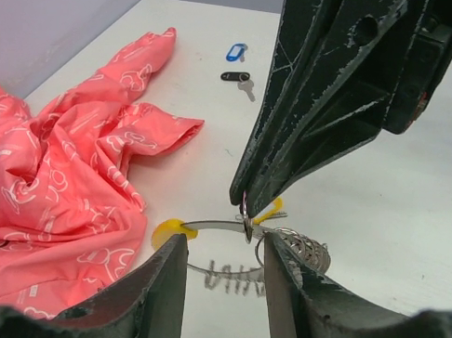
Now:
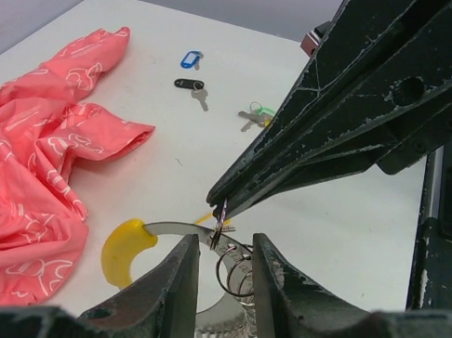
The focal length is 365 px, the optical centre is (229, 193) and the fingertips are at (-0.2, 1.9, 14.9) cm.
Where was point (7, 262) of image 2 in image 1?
[78, 251]
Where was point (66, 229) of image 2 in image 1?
[127, 220]
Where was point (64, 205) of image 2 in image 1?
[124, 198]
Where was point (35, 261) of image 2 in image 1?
[101, 250]
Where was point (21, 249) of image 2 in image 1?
[89, 239]
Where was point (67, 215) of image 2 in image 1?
[127, 207]
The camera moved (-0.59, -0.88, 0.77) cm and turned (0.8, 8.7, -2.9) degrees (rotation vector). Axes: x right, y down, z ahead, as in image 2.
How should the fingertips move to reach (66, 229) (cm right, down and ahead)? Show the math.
Match in image 1: (127, 220)
Lens distortion: small
Corrected for the turn = (127, 220) rotated by (-0.8, -8.7, 2.9) degrees = (62, 220)
Disparity in y = 220 − 229 = -9 px, too small to triangulate
Estimated depth ≈ 34.5 cm
Right of the camera ≈ -15.6 cm
Down from the camera ≈ 3.5 cm
Offset = (right, down, depth) − fingertips = (-15.6, 3.5, 34.5) − (-0.2, 1.9, 14.9) = (-15.4, 1.6, 19.6) cm
Between the fingers? no
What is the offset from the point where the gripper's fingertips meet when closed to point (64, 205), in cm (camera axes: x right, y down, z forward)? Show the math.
Match in image 1: (124, 198)
Lens distortion: small
Corrected for the turn = (124, 198) rotated by (-0.8, -8.7, 2.9) degrees = (60, 196)
Disparity in y = 196 − 205 = -9 px, too small to triangulate
Estimated depth ≈ 36.1 cm
Right of the camera ≈ -16.5 cm
Down from the camera ≈ 1.2 cm
Offset = (right, down, depth) − fingertips = (-16.5, 1.2, 36.1) − (-0.2, 1.9, 14.9) = (-16.3, -0.7, 21.2) cm
Between the fingers? no
